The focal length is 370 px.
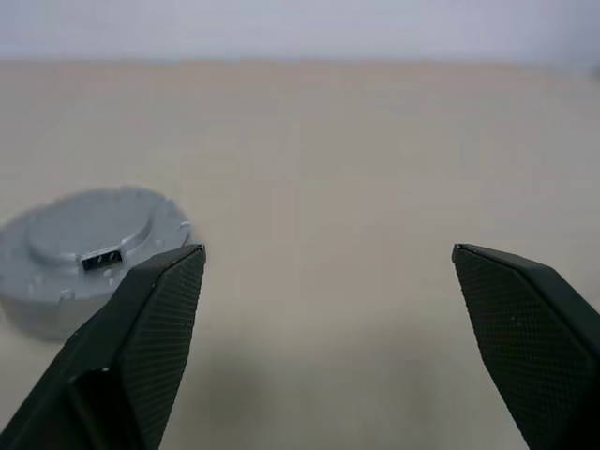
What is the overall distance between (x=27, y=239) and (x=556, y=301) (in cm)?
20.4

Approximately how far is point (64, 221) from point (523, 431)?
7.79 inches

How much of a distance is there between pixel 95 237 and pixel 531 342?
17.3 cm

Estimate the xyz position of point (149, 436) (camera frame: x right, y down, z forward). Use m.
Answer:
(-0.027, 0.038, 0.064)

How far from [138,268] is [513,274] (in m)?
0.078

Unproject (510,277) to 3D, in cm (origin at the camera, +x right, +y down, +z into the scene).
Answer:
(4.3, 1.1, 7.6)

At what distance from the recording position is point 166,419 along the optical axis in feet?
0.238

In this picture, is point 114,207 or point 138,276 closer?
point 138,276

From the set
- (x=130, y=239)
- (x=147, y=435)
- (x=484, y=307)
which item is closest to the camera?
(x=147, y=435)

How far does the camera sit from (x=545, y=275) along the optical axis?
7.3 cm

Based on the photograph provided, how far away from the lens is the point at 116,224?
6.99 inches

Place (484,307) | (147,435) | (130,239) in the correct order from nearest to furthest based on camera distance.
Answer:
1. (147,435)
2. (484,307)
3. (130,239)

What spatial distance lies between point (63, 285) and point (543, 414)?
174 millimetres

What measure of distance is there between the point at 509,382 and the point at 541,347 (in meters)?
0.014

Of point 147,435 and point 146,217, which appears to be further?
point 146,217

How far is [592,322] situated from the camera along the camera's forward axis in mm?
61

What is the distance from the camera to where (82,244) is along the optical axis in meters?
0.166

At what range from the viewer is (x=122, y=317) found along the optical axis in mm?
62

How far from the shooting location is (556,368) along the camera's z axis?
0.063m

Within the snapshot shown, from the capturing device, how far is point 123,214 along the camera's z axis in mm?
185

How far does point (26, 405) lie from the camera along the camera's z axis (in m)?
0.054

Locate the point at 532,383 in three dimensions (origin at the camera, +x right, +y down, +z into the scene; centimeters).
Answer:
(4.4, 3.0, 6.9)

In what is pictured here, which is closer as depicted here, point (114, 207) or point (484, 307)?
point (484, 307)
